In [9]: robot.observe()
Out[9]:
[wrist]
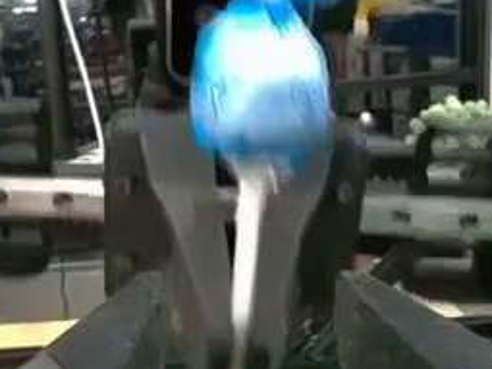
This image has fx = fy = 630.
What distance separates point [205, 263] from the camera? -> It's 13.8 centimeters away.
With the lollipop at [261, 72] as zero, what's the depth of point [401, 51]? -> 361.7 centimeters, approximately.
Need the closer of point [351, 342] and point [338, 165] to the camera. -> Point [351, 342] is nearer.
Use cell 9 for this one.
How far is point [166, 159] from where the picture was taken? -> Depth: 16.6 centimeters.
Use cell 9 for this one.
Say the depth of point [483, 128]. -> About 19.1 centimeters.
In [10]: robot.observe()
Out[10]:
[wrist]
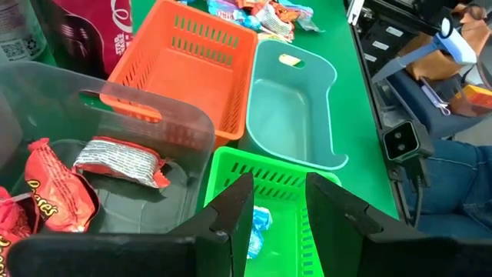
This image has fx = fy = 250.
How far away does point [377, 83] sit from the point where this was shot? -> Close to 117.1 centimeters.
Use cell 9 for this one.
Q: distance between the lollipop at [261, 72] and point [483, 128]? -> They're about 11.6 centimeters apart.
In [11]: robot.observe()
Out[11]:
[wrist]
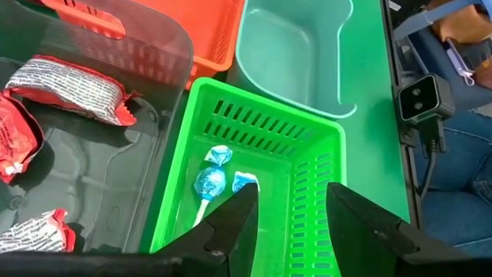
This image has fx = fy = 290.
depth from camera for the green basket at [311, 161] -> It's 22.3 centimeters away.
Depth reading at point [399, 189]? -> Approximately 28.9 centimeters.
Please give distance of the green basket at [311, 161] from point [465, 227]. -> It's about 41.7 centimeters.
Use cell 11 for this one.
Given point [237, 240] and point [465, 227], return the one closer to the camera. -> Point [237, 240], I think.
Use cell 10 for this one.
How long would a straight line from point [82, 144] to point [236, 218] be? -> The distance is about 20.6 centimeters.
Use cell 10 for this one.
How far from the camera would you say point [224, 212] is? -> 6.9 centimeters, roughly.
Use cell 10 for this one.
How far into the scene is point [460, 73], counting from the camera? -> Close to 107.1 centimeters.
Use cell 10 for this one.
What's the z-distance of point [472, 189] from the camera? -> Around 53.7 centimeters.
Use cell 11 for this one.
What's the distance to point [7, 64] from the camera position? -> It's about 19.4 centimeters away.
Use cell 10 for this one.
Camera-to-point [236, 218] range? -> Depth: 6.6 centimeters.
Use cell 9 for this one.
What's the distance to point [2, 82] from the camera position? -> The depth is 336.1 centimeters.
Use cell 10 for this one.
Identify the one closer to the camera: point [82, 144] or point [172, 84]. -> It looks like point [82, 144] is nearer.
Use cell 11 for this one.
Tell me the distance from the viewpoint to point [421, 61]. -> Maybe 101.7 centimeters.
